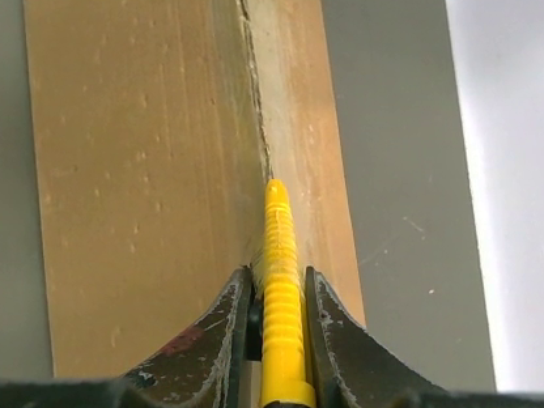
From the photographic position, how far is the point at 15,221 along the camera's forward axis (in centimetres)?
32.1

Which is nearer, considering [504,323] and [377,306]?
[377,306]

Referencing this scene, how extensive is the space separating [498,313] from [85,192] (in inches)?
22.19

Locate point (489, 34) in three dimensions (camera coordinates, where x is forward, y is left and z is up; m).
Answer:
(0.686, -0.297, 0.231)

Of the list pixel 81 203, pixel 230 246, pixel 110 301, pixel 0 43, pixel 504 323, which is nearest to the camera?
pixel 230 246

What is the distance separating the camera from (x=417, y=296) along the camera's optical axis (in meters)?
0.56

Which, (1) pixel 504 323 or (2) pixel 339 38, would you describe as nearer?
(2) pixel 339 38

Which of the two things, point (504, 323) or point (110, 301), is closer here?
point (110, 301)

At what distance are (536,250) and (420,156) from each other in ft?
0.64

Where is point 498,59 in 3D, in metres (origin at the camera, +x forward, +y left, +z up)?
(0.675, -0.305, 0.194)

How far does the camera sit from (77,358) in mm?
287

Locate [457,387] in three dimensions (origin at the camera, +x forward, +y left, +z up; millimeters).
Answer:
(584, -217, -215)

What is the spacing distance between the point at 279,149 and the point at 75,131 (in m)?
0.14

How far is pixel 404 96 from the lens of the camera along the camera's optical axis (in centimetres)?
60.8

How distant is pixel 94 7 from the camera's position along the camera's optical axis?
0.933ft

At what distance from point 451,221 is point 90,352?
18.93 inches

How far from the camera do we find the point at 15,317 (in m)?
0.31

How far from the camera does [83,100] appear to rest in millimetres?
291

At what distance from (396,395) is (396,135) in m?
0.54

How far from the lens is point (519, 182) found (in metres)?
0.65

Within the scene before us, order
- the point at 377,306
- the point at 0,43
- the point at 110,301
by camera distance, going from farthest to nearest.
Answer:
the point at 377,306 > the point at 0,43 > the point at 110,301

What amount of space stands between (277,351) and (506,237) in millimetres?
634

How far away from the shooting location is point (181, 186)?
9.19 inches
